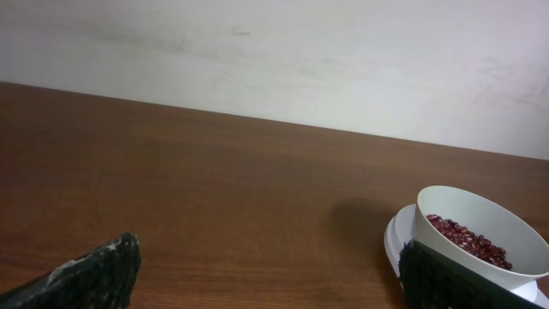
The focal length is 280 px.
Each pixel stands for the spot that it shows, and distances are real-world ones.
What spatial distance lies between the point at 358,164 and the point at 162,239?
355 millimetres

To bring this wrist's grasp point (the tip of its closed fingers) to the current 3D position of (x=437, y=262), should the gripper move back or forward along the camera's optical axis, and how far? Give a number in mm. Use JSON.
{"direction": "back", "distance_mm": 18}

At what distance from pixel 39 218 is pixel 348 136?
529 mm

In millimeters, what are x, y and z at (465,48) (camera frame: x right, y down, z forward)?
(383, -214, 555)

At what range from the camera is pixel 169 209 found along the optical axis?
1.091 feet

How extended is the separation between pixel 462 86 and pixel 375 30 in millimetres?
239

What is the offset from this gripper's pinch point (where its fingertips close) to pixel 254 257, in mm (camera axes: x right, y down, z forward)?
(-21, 75, 200)

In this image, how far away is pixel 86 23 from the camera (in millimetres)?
513

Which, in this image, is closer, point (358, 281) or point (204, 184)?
point (358, 281)

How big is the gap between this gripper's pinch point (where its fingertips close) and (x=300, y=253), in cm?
23.0

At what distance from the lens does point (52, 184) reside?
33.2cm

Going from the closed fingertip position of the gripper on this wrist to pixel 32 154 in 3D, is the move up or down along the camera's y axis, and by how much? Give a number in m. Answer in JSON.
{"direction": "up", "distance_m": 0.034}

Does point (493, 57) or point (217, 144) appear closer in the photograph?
point (217, 144)

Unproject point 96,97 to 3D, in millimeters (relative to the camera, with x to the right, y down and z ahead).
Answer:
(-362, -116, 559)

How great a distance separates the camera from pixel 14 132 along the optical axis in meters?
0.408

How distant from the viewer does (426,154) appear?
0.601m

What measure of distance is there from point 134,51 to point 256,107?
264 millimetres

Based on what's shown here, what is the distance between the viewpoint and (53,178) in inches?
13.46

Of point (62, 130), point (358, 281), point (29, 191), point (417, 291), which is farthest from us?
point (62, 130)

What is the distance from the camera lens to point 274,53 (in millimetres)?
551

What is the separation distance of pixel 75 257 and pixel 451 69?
69.6 centimetres

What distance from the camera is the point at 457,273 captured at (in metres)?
0.071

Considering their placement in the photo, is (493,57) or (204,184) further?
(493,57)

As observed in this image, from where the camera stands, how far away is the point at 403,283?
94mm

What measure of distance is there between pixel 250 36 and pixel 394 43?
11.12 inches

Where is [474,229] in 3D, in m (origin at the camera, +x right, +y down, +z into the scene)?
(0.239, 0.089, 0.330)

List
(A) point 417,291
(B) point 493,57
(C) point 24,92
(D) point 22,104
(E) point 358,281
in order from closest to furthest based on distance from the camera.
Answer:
(A) point 417,291, (E) point 358,281, (D) point 22,104, (C) point 24,92, (B) point 493,57
